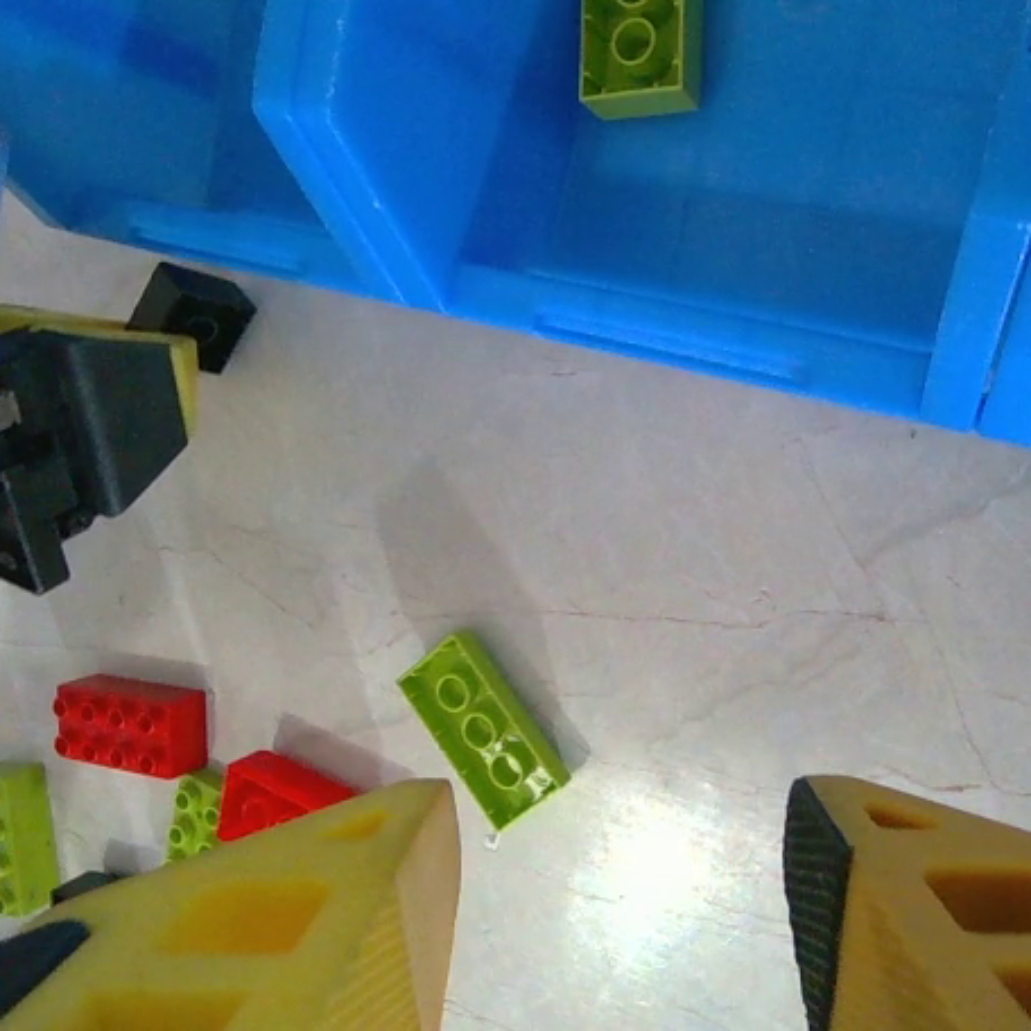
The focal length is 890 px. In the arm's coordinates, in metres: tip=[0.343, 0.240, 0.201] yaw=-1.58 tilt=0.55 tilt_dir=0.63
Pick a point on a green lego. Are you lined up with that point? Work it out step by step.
Green lego: at (3, 803)
Going straight down, the gripper lands at: (834, 593)
Offset right in the picture ≈ -0.359 m
Offset up in the picture ≈ -0.106 m
Picture right, in the arm's axes = (cos(yaw), sin(yaw)) = (cos(-1.58), sin(-1.58)) = (-0.009, -1.000)
Picture up, in the arm's axes = (-sin(yaw), cos(yaw)) = (1.000, -0.009)
Move = offset right · picture right + offset up · picture up = -0.359 · (-0.009, -1.000) + (-0.106) · (1.000, -0.009) = (-0.103, 0.360) m
Target = tip + move = (0.343, 0.240) + (-0.103, 0.360) = (0.240, 0.600) m
Distance to move = √((-0.103)² + 0.360²) = 0.374 m
Lined up (within 0.02 m)? 0.374 ≥ 0.02, so no
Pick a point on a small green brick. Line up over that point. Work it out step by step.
Small green brick: at (200, 792)
Going straight down, the gripper lands at: (834, 593)
Offset right in the picture ≈ -0.250 m
Offset up in the picture ≈ -0.090 m
Picture right, in the arm's axes = (cos(yaw), sin(yaw)) = (cos(-1.58), sin(-1.58)) = (-0.009, -1.000)
Picture up, in the arm's axes = (-sin(yaw), cos(yaw)) = (1.000, -0.009)
Move = offset right · picture right + offset up · picture up = -0.250 · (-0.009, -1.000) + (-0.090) · (1.000, -0.009) = (-0.088, 0.251) m
Target = tip + move = (0.343, 0.240) + (-0.088, 0.251) = (0.255, 0.491) m
Distance to move = √((-0.088)² + 0.251²) = 0.266 m
Lined up before the move (within 0.02 m)? 0.266 ≥ 0.02, so no
